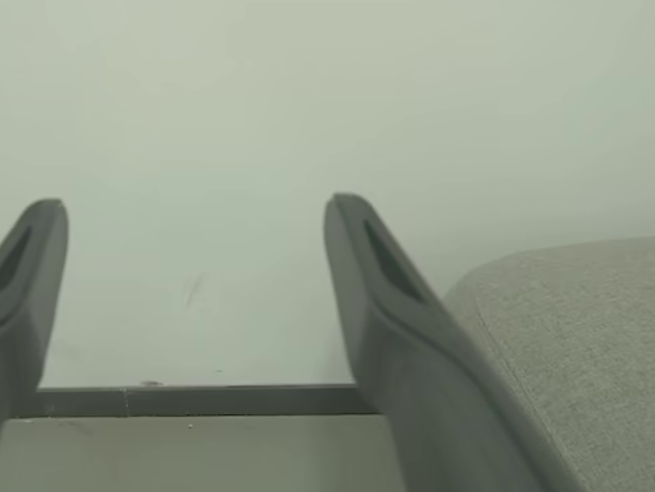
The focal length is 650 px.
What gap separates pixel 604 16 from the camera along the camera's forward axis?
67.6cm

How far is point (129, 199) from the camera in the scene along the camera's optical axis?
28.33 inches

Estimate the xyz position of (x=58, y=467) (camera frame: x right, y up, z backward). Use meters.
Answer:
(-0.335, -0.284, -0.777)

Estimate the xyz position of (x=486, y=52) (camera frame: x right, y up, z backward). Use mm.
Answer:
(147, 186, -683)

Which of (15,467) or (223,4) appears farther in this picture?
(15,467)

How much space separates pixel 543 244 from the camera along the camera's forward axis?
0.791 meters

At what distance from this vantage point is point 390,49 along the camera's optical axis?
67.2cm

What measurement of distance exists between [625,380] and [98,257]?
55.3 cm

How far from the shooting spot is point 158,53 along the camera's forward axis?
0.650 meters

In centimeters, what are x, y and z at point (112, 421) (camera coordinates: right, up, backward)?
(-28.8, -24.1, -85.4)

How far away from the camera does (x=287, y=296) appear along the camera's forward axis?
31.53 inches

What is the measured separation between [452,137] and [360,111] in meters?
0.099

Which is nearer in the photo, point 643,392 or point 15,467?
point 643,392

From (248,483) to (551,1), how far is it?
23.64 inches

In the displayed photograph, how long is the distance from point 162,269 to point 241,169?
160 mm

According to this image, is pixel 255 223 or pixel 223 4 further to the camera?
pixel 255 223

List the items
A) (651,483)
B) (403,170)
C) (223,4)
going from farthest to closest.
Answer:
(403,170) → (223,4) → (651,483)

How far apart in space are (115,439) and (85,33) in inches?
20.30

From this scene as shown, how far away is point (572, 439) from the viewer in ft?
1.279

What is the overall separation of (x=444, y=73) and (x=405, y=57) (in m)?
0.042

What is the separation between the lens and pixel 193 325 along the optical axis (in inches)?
31.81

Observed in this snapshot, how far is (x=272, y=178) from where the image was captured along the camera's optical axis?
2.382ft

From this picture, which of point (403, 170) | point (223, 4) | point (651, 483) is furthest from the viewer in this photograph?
point (403, 170)
